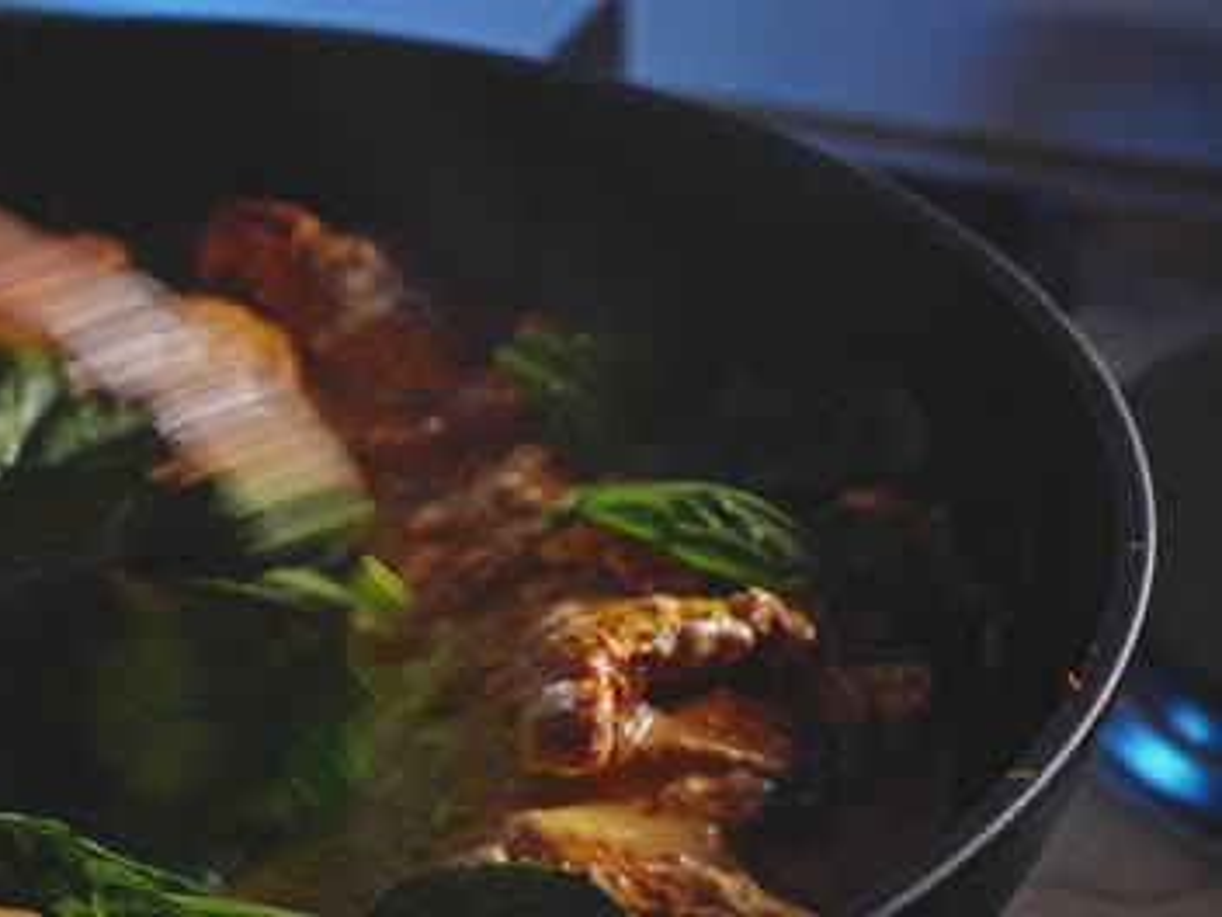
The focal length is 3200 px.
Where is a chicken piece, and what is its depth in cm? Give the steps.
Pixel: (619, 668)
Edges: (505, 717), (779, 602)
Span in pixels = √((779 - 505)² + (717 - 602)²) = 297 px
True span ≈ 4.8 cm
Distance = focal length · true span / span in pixels = 3200 · 4.8 / 297 = 51.7 cm
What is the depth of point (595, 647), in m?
0.515
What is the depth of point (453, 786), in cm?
51.3
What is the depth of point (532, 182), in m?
0.649
